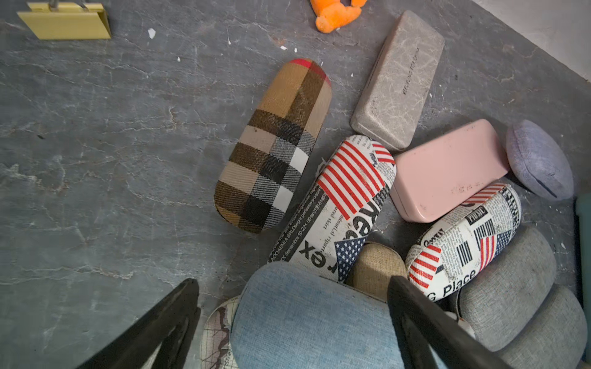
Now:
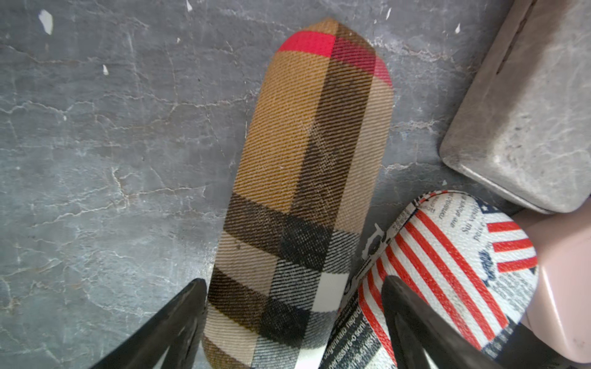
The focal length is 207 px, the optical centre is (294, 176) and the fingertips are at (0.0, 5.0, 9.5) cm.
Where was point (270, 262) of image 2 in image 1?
[272, 138]
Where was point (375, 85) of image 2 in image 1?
[325, 83]
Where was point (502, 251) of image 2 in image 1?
[379, 153]
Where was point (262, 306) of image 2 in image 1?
[264, 158]
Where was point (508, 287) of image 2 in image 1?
[383, 168]
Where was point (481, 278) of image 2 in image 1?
[371, 163]
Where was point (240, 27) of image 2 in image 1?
[254, 55]
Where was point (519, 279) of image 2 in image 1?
[387, 166]
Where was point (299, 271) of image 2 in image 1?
[286, 143]
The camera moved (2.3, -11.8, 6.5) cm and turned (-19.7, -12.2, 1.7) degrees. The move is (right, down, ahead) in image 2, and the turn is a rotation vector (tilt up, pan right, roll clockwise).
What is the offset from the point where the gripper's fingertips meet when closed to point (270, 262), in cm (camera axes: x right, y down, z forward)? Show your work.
Match in image 1: (272, 138)
Lens distortion: small
Corrected for the turn = (272, 138) rotated by (19.7, 12.2, -1.7) degrees = (314, 56)
Disparity in y = 56 − 262 = -206 px
Pixels from centre = 56 − 176 = -120 px
Depth = (focal length × move down − pixels from centre × move ahead) ÷ disparity = (207 × (-11.8) − (-120) × 6.5) ÷ (-206) = (-2442.6 − (-780)) ÷ (-206) = -1662.6 ÷ (-206) = 8.1 cm
Right of the camera ≈ -0.9 cm
Down from the camera ≈ 3.1 cm
From the fingertips = (right, down, depth) − fingertips = (-0.9, 3.1, 8.1) − (0.0, 5.0, 9.5) = (-0.9, -1.9, -1.4) cm
If I closed now, would that point be between the fingertips? no
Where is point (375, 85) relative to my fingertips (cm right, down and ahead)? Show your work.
Match in image 1: (325, 83)
Lens distortion: small, but non-square pixels can throw off triangulation
Depth ≈ 7.8 cm
Right of the camera ≈ 3.0 cm
Down from the camera ≈ -3.2 cm
From the fingertips = (right, down, depth) − fingertips = (3.0, -3.2, 7.8) − (0.0, 5.0, 9.5) = (3.0, -8.2, -1.7) cm
If I closed now, would that point be between the fingertips? no
